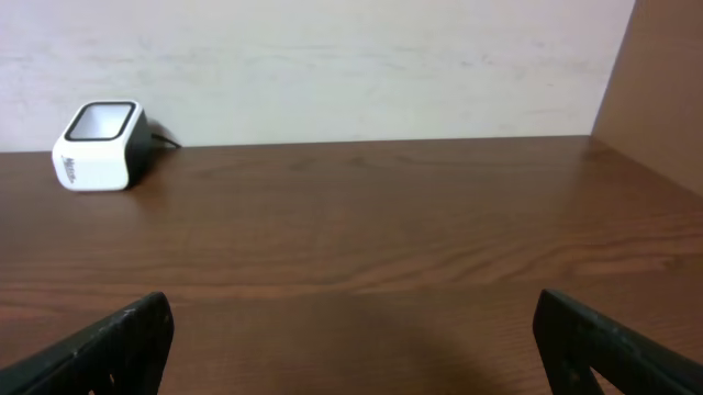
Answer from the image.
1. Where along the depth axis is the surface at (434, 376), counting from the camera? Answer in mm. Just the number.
248
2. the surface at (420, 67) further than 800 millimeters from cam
No.
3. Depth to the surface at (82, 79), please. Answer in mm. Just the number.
522
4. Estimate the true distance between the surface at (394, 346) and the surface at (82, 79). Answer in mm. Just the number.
573
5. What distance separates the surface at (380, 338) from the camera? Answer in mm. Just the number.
275
